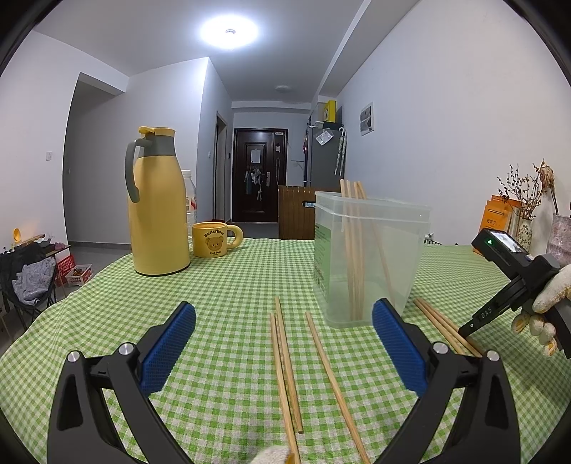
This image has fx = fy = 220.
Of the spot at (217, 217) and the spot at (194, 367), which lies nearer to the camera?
spot at (194, 367)
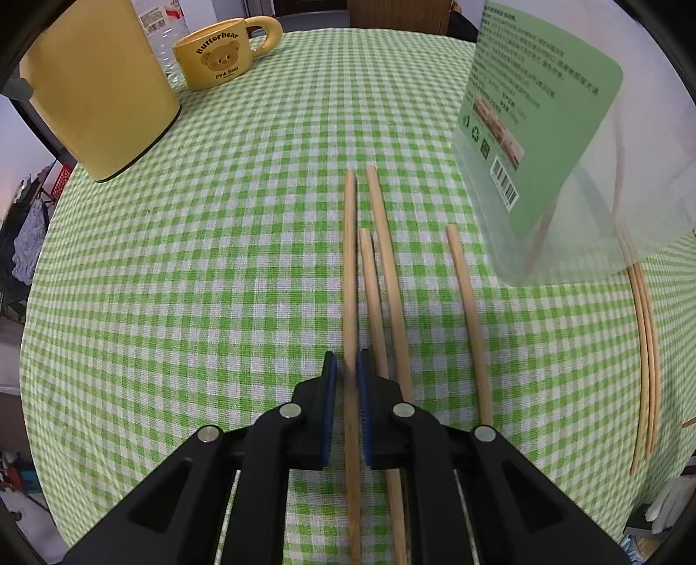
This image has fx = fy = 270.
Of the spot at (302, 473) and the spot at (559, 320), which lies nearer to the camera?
spot at (302, 473)
